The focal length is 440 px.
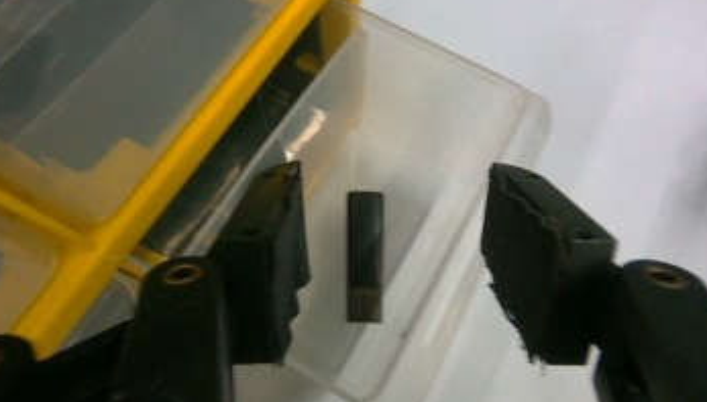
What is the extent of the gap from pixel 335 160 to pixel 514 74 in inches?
5.11

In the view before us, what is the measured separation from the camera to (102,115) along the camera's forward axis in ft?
0.418

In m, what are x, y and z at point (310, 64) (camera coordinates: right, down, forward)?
(-0.021, -0.067, 0.214)

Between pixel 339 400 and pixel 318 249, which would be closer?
pixel 339 400

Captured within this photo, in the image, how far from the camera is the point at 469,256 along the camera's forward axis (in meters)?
0.131

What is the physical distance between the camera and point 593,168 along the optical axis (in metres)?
0.256

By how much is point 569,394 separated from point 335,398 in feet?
0.366

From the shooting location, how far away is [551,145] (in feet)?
0.856

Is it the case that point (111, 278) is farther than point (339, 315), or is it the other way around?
point (339, 315)

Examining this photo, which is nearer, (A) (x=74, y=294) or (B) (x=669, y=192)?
(A) (x=74, y=294)

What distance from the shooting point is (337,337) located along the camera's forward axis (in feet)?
0.723

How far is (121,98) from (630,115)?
0.278m

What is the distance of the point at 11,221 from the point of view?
0.100 meters

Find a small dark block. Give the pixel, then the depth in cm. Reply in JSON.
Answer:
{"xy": [365, 254], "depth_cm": 20.1}

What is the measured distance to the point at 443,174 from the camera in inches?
9.99

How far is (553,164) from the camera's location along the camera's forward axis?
0.841 feet

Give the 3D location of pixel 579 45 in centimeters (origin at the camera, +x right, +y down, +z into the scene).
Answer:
(15.0, -10.3, 28.8)

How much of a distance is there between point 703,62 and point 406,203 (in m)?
0.224
